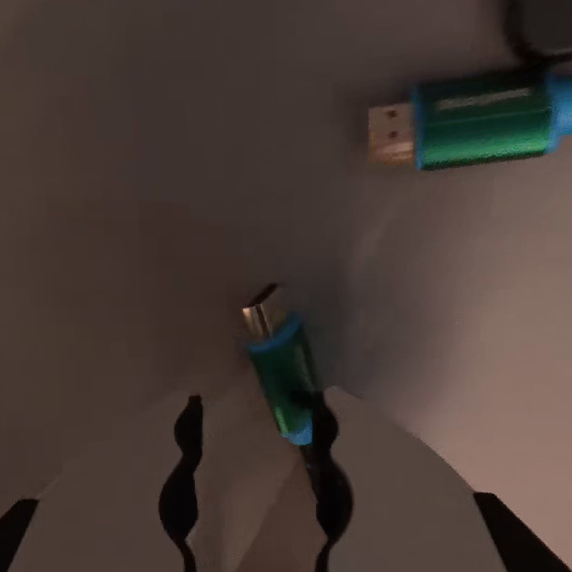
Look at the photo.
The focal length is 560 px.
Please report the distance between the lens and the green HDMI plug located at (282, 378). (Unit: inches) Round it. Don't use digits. Five inches.
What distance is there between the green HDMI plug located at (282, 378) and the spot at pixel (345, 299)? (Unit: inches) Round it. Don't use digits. One inch.
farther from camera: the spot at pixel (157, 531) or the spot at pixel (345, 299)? The spot at pixel (345, 299).
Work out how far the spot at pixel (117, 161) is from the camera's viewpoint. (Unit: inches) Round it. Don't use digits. Six inches.
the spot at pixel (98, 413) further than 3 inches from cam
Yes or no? Yes.
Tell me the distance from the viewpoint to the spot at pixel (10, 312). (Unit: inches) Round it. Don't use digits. Seven inches.
